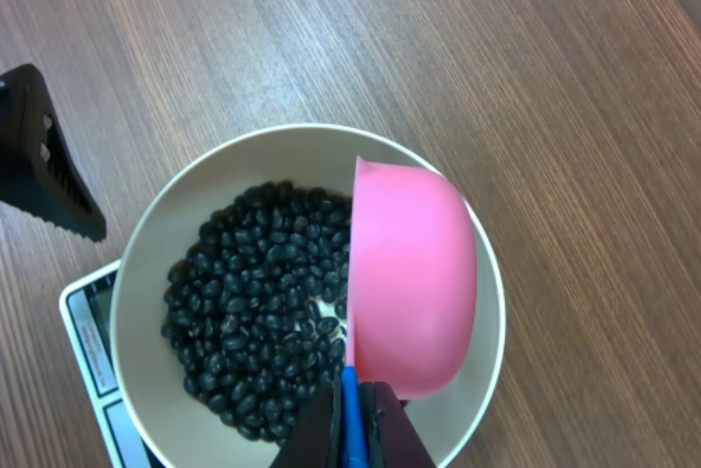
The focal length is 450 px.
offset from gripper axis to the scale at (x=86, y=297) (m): 0.168 left / 0.078 down
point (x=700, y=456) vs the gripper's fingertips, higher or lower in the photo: lower
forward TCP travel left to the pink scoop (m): 0.037
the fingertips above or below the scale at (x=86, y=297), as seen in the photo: below
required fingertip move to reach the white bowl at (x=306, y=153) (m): 0.025 left / 0.017 up / 0.147 forward
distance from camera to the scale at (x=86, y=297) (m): 0.279
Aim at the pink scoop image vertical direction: up
